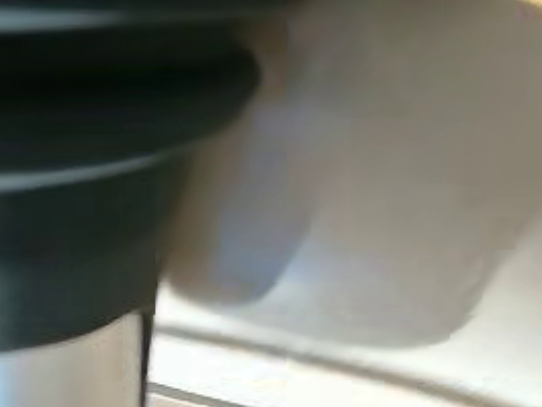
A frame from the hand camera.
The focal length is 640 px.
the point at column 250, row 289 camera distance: 9 centimeters
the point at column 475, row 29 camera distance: 9 centimeters
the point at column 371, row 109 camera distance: 9 centimeters
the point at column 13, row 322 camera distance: 6 centimeters
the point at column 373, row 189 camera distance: 9 centimeters
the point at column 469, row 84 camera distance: 9 centimeters
